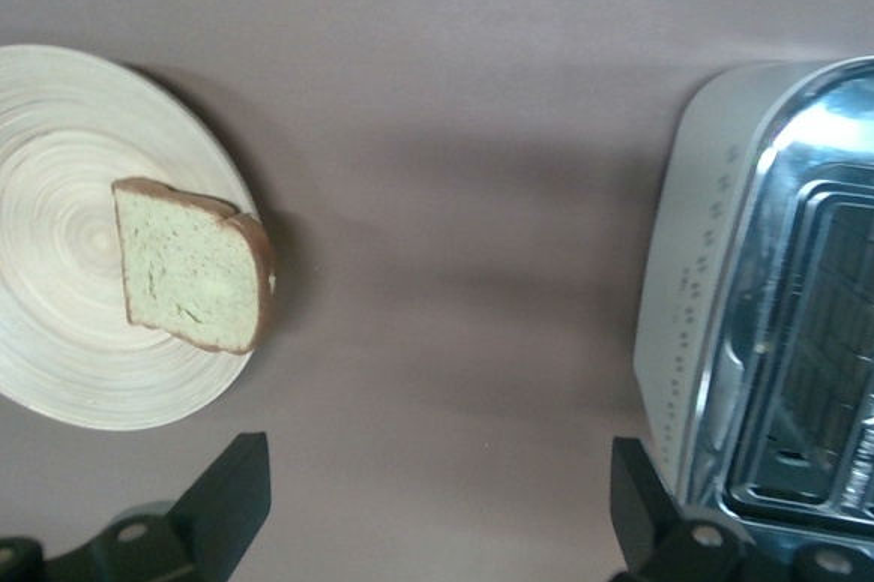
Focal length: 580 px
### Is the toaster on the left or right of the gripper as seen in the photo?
The answer is right.

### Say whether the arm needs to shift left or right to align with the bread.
Left!

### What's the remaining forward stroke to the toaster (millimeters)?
Looks like 94 mm.

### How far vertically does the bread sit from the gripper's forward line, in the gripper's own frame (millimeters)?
Jog 12 mm up.

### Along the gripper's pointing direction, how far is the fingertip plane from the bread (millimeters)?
260 mm or so.

